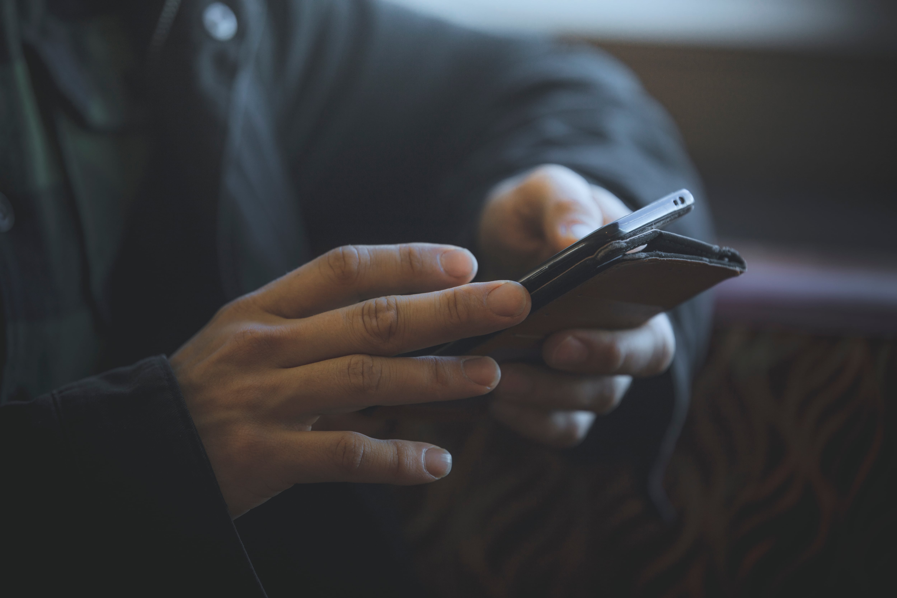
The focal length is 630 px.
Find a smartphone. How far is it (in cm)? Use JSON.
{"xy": [587, 259], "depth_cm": 22.5}
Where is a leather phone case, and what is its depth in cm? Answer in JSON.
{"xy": [595, 302], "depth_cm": 26.4}
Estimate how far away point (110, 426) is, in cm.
25.8
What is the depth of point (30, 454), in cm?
25.7
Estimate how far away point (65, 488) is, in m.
0.256
